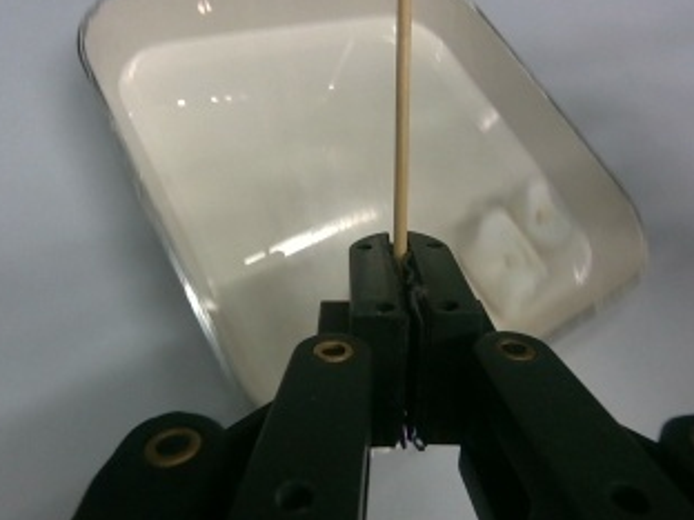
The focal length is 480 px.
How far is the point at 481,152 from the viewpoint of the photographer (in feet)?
0.602

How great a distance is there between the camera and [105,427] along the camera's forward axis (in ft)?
0.361

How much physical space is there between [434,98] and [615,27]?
0.479 ft

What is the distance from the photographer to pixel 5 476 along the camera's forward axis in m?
0.101

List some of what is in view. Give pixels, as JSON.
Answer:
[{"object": "thin wooden skewer", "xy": [403, 114]}]

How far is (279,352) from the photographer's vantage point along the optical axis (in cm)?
12.8

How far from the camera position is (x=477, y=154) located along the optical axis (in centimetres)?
18.2

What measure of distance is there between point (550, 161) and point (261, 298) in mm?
124

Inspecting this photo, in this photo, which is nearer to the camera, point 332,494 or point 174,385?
point 332,494

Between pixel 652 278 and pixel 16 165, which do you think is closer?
pixel 16 165

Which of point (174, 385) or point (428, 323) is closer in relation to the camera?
point (428, 323)

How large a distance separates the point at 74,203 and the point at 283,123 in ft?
0.225

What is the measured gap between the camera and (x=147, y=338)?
0.121 m

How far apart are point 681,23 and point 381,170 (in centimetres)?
25.0

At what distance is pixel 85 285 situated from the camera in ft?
0.402

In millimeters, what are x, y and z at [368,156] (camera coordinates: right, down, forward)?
(7, -36, 167)

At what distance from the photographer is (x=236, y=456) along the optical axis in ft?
0.198

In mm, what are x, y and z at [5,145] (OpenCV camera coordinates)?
(-94, -32, 133)
